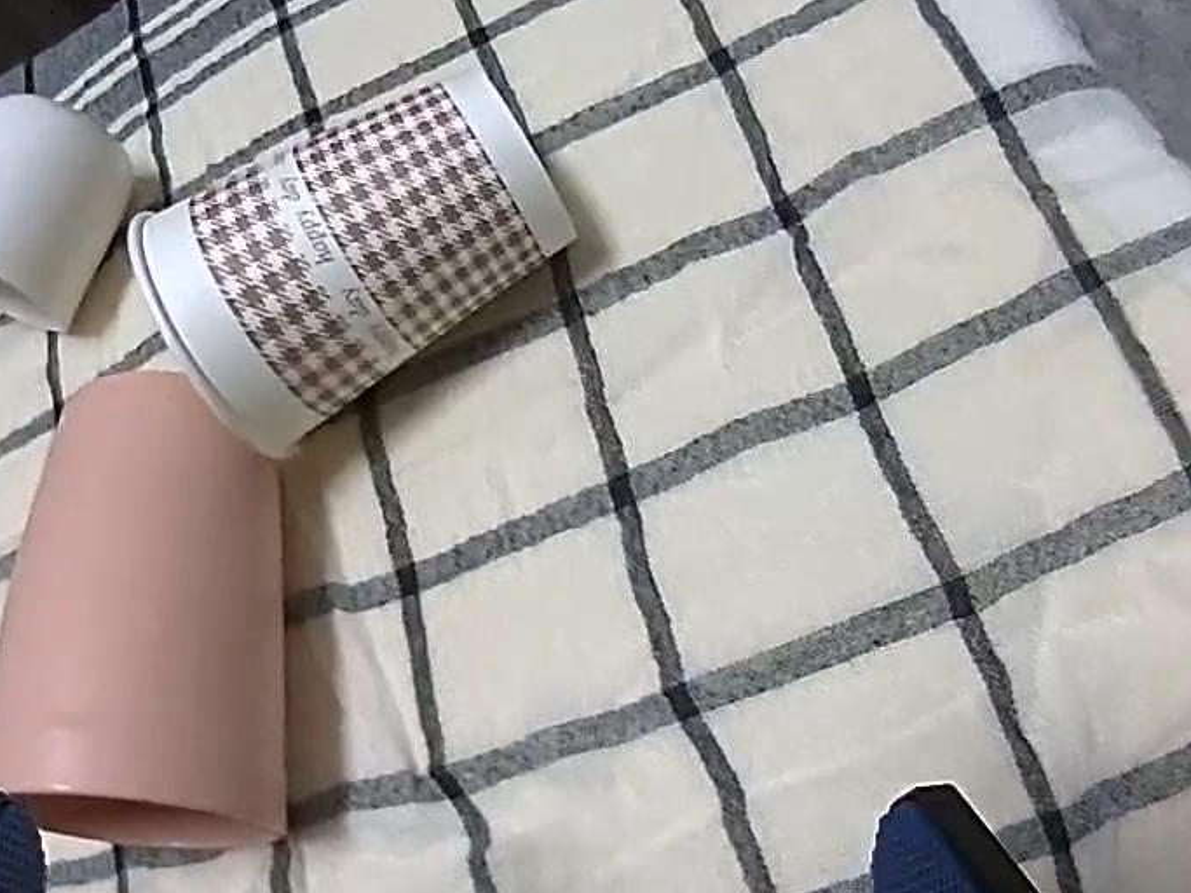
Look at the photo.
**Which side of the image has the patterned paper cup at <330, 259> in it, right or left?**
Left

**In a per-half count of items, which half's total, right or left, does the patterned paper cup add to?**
Left

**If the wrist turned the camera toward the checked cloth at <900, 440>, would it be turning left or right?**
Right

